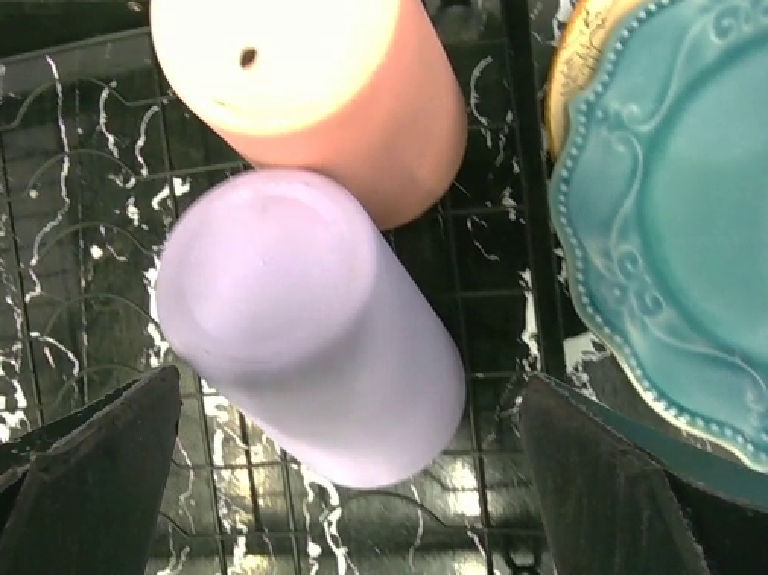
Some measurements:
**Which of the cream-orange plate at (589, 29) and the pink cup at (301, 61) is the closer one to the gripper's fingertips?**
pink cup

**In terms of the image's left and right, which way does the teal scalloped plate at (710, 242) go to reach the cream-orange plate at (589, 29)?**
left

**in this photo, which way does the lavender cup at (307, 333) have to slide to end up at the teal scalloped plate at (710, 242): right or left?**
right

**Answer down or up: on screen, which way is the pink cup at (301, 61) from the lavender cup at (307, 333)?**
up

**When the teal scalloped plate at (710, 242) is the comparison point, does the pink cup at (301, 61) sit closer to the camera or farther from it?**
closer

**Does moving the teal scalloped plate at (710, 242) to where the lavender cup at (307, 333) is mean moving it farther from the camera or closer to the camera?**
closer

